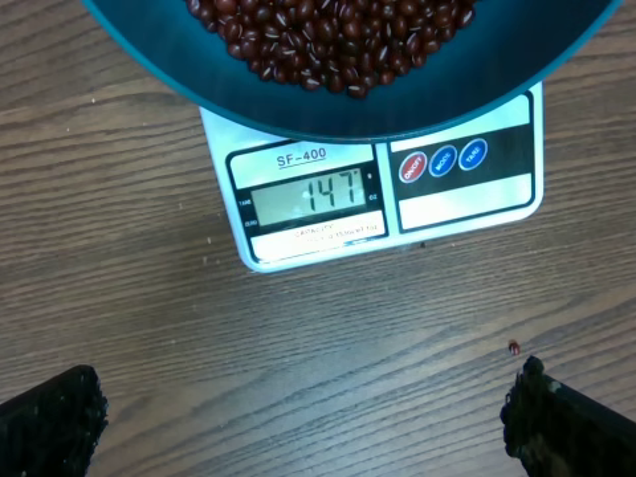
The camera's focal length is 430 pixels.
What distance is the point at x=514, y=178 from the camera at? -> 209 millimeters.
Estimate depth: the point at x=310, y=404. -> 250 millimeters.
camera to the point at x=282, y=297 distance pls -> 235 millimeters.
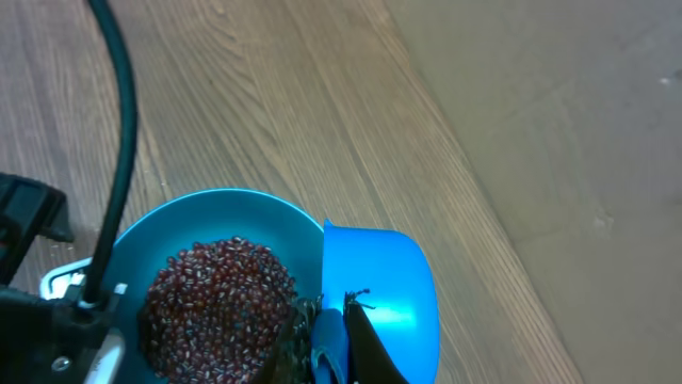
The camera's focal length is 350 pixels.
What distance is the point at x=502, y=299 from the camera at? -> 420 millimeters.
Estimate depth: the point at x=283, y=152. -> 386 millimeters.
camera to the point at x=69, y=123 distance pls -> 317 millimeters.
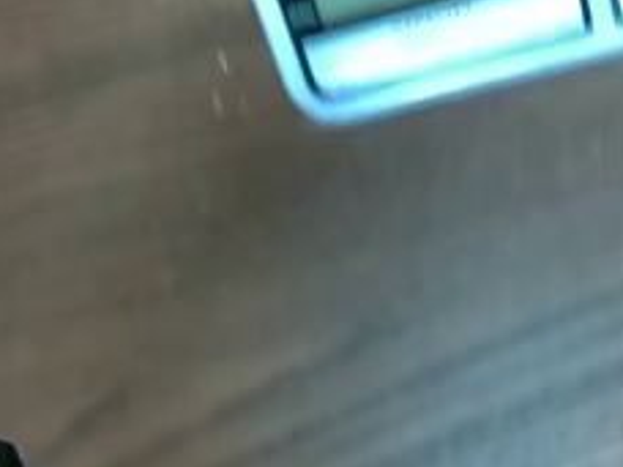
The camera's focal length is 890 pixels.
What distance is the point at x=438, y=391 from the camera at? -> 254 millimeters.
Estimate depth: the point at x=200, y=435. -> 271 millimeters.
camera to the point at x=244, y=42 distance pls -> 228 millimeters.
